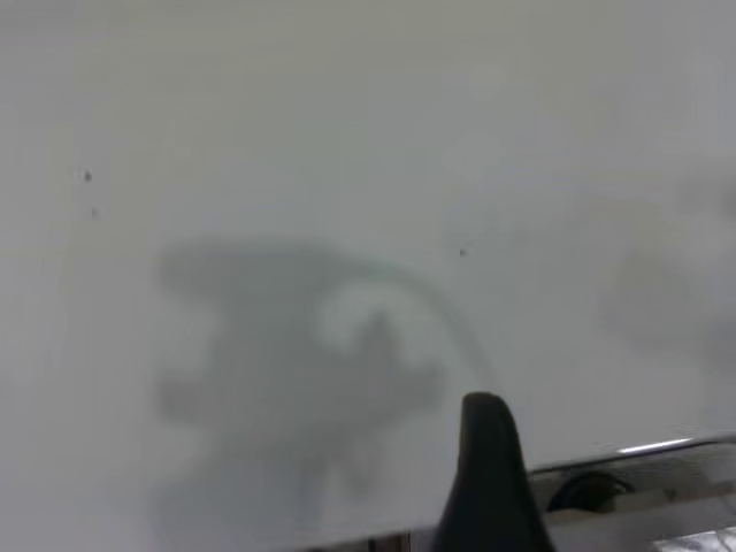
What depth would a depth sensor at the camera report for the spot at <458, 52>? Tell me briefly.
The spot at <458, 52> lies at roughly 384 millimeters from the camera.
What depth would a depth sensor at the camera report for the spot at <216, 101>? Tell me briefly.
The spot at <216, 101> lies at roughly 368 millimeters from the camera.
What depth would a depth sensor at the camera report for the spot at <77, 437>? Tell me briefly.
The spot at <77, 437> lies at roughly 361 millimeters from the camera.
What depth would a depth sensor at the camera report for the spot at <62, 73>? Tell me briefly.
The spot at <62, 73> lies at roughly 357 millimeters from the camera.
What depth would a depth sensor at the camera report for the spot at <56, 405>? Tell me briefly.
The spot at <56, 405> lies at roughly 360 millimeters from the camera.
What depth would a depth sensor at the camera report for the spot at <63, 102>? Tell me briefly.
The spot at <63, 102> lies at roughly 358 millimeters from the camera.
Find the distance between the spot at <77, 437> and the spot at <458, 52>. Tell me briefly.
Measured in 3D, the distance from the spot at <77, 437> to the spot at <458, 52> is 284 millimeters.
